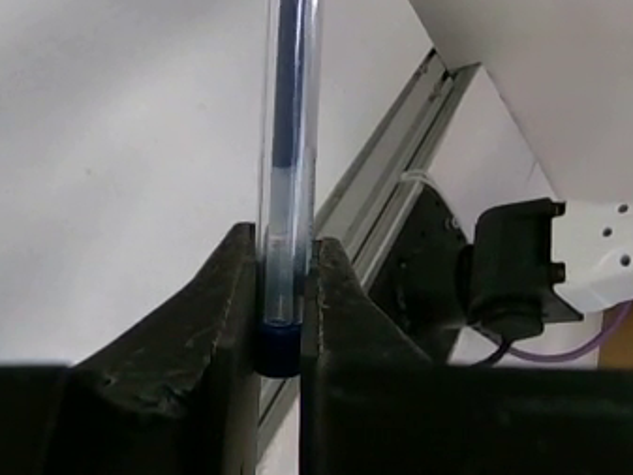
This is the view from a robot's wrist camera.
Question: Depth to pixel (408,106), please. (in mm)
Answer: About 674mm

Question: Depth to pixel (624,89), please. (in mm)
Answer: About 717mm

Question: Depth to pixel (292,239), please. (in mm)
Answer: About 120mm

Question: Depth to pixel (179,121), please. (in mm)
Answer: About 464mm

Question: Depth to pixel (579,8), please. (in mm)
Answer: About 682mm

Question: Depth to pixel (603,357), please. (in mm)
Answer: About 826mm

